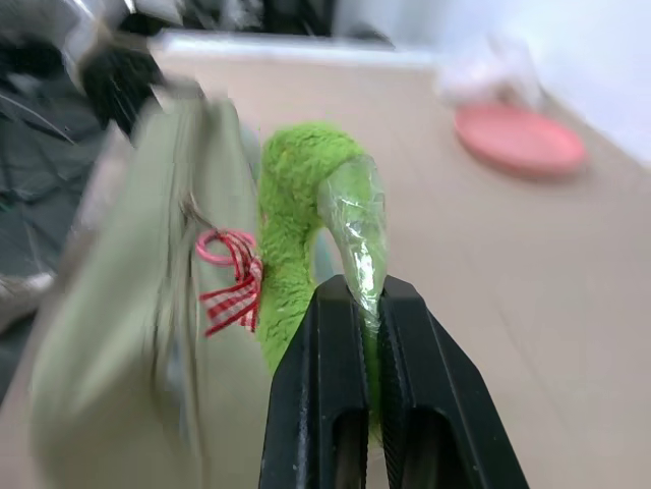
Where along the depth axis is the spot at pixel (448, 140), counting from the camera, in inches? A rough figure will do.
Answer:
23in
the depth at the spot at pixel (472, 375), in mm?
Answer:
64mm
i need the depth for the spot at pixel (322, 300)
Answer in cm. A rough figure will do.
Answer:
8cm
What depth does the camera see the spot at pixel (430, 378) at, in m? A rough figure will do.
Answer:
0.06m
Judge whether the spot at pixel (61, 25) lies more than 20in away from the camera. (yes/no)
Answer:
no
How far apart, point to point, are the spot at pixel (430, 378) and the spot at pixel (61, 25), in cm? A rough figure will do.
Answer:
36cm
